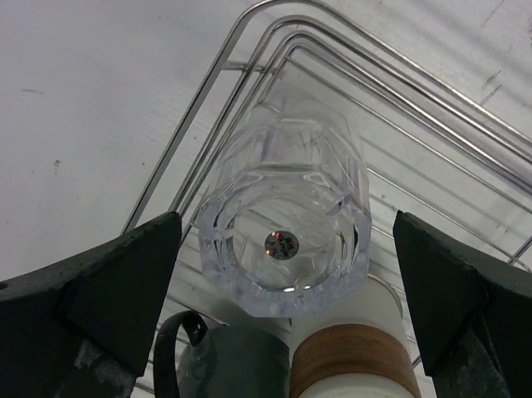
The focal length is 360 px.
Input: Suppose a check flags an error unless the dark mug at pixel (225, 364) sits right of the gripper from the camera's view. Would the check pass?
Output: no
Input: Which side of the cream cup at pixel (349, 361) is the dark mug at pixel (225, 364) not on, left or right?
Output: right
